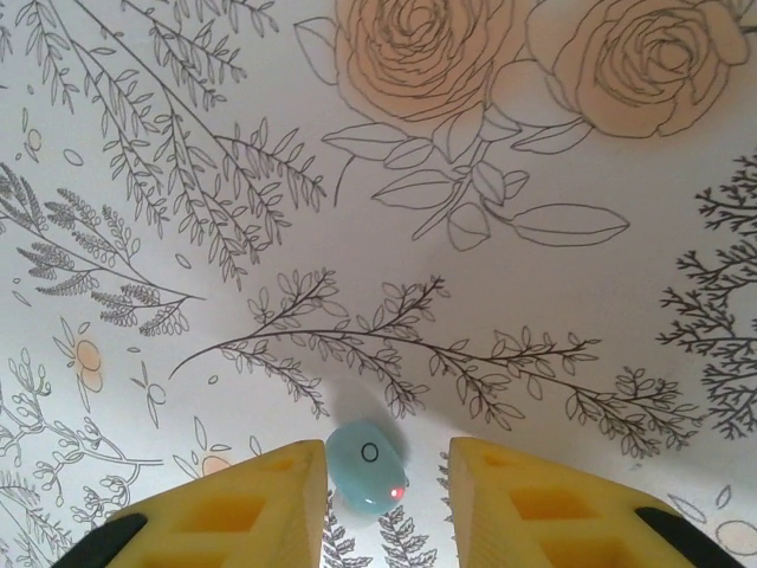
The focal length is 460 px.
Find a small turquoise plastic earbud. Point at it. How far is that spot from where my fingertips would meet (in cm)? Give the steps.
Where the fingertips would meet: at (387, 459), depth ≈ 9.3 cm
Small turquoise plastic earbud: at (363, 462), depth ≈ 10.5 cm
Ahead = object depth − fingertip depth = 10.5 − 9.3 = 1.2 cm
Right of the fingertips ≈ -0.5 cm
Down from the fingertips ≈ 0.5 cm
Distance = √(ahead² + right² + down²) = √(1.2² + (-0.5)² + 0.5²) = 1.4 cm
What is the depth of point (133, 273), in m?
0.133
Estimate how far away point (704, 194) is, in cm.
7.9
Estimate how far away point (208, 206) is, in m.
0.118
